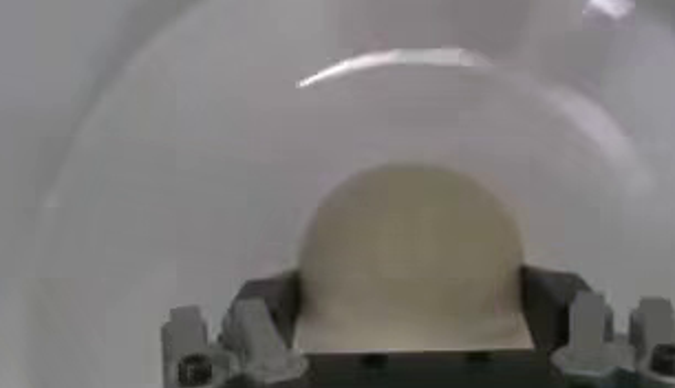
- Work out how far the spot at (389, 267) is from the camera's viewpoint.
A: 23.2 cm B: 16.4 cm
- A: 23.2 cm
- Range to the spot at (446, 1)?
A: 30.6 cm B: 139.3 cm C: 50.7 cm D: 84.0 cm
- A: 30.6 cm
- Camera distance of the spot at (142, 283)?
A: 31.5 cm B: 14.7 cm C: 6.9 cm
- A: 31.5 cm
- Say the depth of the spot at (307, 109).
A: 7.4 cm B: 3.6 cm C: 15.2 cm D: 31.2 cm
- D: 31.2 cm
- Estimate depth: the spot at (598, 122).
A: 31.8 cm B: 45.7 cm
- A: 31.8 cm
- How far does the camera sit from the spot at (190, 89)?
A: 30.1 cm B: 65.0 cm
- A: 30.1 cm
